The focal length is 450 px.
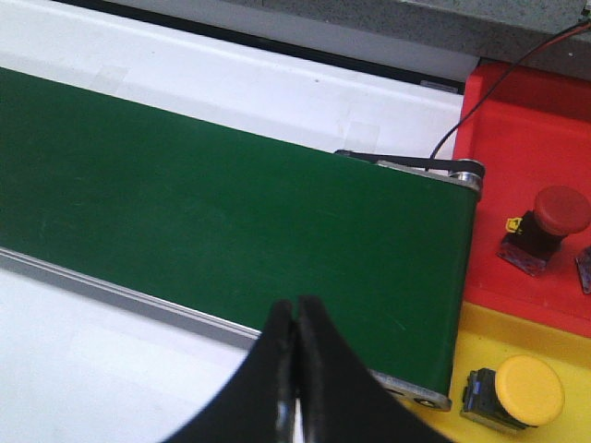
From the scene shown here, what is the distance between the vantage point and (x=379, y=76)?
0.491 m

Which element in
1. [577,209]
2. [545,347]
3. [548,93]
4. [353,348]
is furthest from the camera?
[548,93]

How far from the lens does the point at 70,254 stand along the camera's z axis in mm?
313

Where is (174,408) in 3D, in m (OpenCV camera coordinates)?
(-0.084, 0.141, 0.329)

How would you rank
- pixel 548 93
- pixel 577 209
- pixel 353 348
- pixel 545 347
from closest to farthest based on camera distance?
pixel 353 348 → pixel 577 209 → pixel 545 347 → pixel 548 93

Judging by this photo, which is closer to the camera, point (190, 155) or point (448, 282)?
point (448, 282)

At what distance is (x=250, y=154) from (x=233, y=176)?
0.93 inches

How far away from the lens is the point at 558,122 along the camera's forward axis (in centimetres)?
45.2

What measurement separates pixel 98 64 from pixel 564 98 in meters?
0.479

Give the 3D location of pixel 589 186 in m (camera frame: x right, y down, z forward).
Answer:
(0.270, -0.022, 0.417)

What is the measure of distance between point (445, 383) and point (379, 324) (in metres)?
0.050

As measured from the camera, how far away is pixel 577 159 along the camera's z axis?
431mm

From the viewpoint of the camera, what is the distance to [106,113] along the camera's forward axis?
373 mm

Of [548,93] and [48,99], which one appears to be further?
[548,93]

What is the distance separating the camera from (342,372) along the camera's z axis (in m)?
0.078

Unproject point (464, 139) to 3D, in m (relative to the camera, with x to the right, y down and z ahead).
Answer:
(0.154, -0.064, 0.410)

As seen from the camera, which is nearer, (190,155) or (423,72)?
(190,155)

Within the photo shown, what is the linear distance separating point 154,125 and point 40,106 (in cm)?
10.0

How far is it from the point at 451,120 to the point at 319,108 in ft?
0.435

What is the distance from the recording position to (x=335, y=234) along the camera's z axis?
0.319 m

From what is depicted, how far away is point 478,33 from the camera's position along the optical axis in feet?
1.328

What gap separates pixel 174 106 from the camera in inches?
18.48

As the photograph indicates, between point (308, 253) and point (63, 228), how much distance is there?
17.4 centimetres
